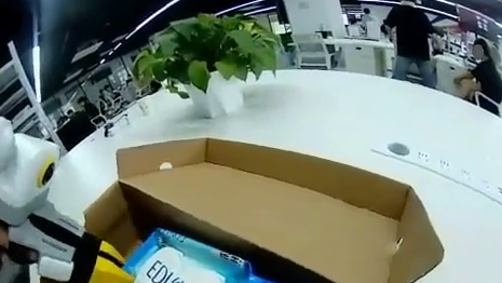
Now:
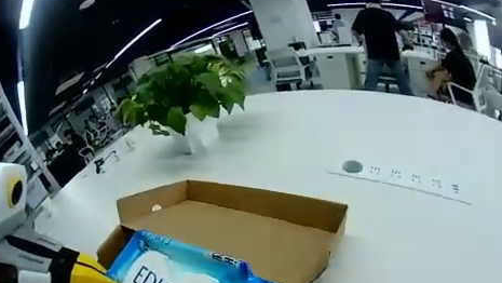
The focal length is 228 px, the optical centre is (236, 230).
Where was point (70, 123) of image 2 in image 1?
[85, 92]
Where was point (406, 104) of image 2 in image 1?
[444, 100]
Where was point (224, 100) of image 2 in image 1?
[253, 64]
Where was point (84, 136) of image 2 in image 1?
[98, 105]
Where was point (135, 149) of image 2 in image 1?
[149, 113]
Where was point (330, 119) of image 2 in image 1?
[368, 100]
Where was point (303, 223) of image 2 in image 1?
[355, 201]
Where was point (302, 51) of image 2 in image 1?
[330, 39]
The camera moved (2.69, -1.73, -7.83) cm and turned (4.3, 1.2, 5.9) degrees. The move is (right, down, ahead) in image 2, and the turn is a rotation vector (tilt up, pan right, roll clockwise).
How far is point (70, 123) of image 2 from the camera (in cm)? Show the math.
In image 1: (85, 92)
Lens distortion: too large to triangulate
Depth by eye ~ 448.2 cm
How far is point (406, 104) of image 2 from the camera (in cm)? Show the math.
In image 1: (444, 100)
Lens distortion: too large to triangulate
Depth by eye ~ 50.6 cm
